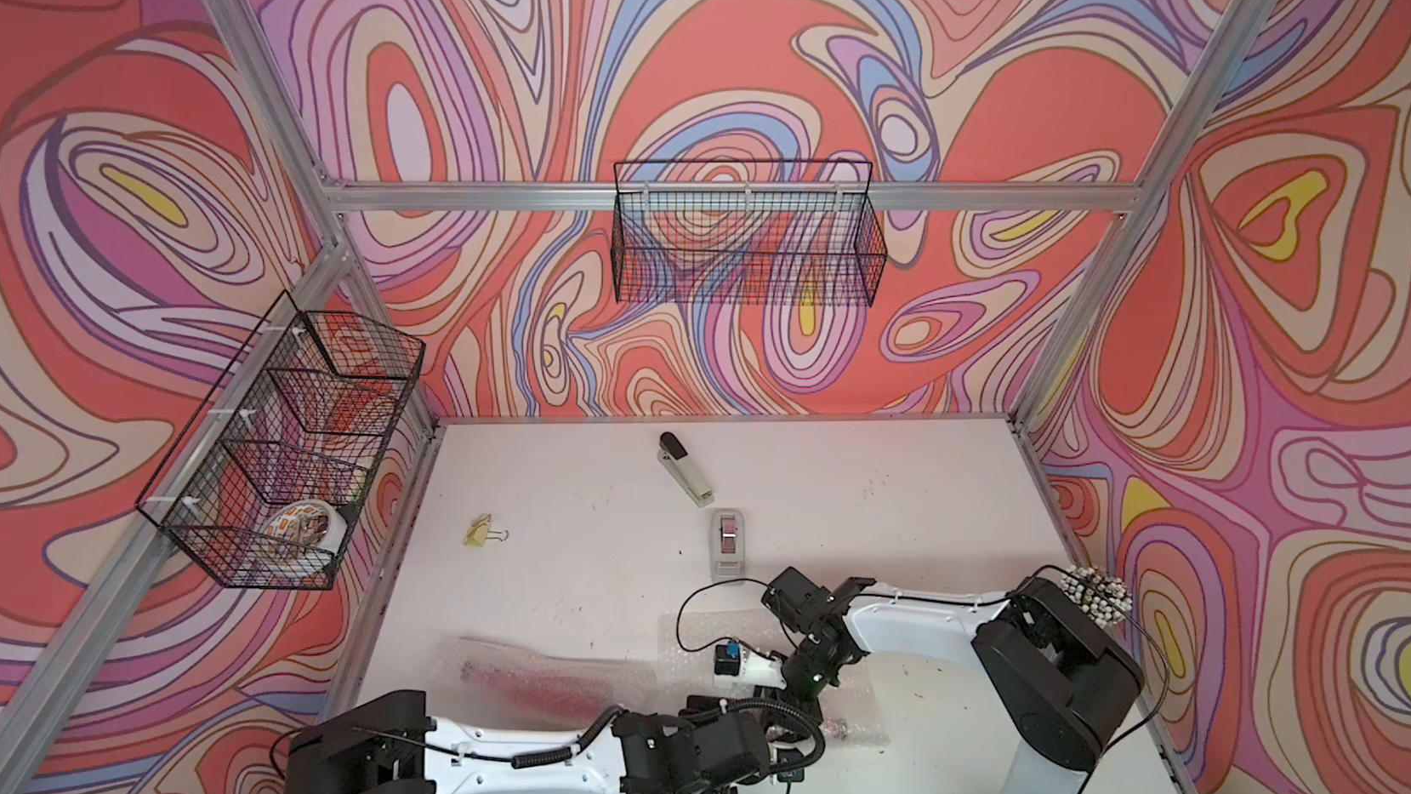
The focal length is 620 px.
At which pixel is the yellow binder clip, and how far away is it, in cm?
(480, 531), 104.0 cm
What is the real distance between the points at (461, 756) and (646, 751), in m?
0.181
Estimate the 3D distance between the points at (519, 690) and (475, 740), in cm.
37.5
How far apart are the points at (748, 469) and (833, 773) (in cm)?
52.7
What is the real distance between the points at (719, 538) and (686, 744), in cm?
42.5
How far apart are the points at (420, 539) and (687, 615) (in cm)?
55.6
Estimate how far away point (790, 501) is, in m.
1.102
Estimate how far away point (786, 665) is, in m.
0.801
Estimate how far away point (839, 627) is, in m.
0.672
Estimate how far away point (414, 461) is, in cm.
122.2
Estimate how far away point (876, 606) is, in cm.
64.1
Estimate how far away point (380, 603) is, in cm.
100.2
